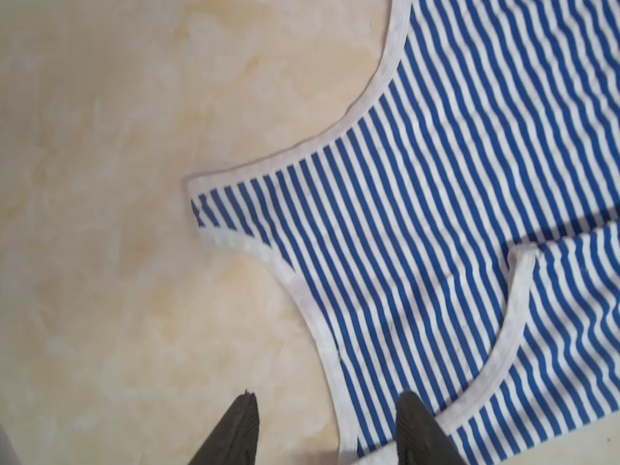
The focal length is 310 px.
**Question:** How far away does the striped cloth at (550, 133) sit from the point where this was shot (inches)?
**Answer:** 8.0 in

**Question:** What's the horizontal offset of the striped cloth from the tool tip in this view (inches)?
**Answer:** right 5.9 in

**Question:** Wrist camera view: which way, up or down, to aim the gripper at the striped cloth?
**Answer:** up

